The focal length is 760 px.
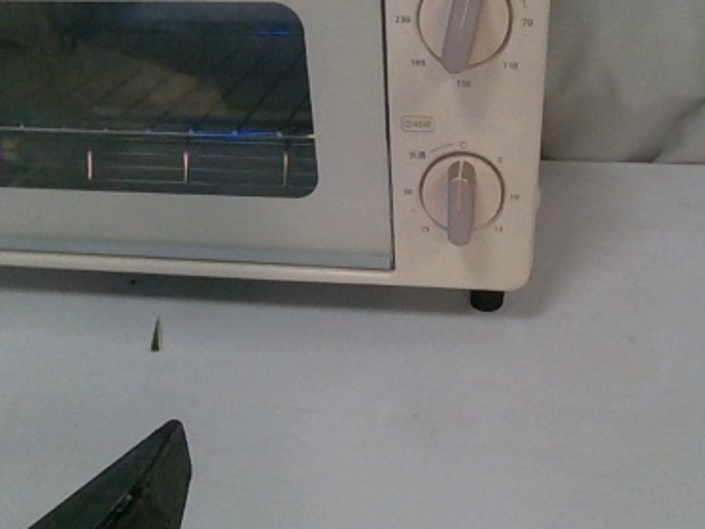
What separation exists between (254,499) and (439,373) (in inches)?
4.05

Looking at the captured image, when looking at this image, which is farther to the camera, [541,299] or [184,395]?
[541,299]

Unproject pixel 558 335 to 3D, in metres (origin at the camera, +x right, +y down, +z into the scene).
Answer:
(0.102, 0.035, 0.363)

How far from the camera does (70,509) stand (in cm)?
8.2

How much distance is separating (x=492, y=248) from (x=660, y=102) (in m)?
0.24

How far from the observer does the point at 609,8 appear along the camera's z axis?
46.8 cm

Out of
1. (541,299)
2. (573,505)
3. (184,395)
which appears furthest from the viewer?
(541,299)

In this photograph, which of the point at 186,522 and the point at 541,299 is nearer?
the point at 186,522

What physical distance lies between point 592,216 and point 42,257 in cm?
31.5

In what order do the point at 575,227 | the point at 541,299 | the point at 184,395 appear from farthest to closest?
the point at 575,227 > the point at 541,299 > the point at 184,395

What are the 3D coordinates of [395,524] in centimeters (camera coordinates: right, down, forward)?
(1.6, 9.5, 27.3)

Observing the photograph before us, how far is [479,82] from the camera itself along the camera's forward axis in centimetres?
29.5

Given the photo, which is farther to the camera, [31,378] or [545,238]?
[545,238]

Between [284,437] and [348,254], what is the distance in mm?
89

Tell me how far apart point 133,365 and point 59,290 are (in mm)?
87

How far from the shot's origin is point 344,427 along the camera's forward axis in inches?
12.47

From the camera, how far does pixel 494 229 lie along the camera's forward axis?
33.0 centimetres

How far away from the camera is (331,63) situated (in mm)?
306

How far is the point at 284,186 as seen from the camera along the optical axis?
0.34m

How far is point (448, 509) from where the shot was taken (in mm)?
277

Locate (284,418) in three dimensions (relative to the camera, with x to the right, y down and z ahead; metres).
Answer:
(-0.028, 0.065, 0.323)

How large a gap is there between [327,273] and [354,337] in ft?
0.12

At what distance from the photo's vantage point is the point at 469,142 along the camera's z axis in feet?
1.01
